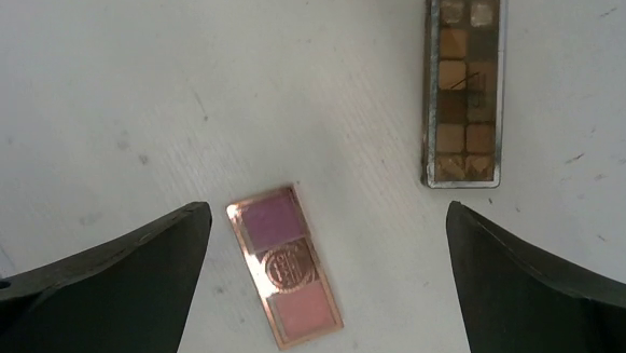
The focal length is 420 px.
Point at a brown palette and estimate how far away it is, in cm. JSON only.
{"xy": [465, 19], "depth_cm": 27.6}
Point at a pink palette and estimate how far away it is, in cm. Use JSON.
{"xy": [272, 230], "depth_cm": 27.9}
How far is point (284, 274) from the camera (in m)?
0.281
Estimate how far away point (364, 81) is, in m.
0.280
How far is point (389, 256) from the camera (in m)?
0.293
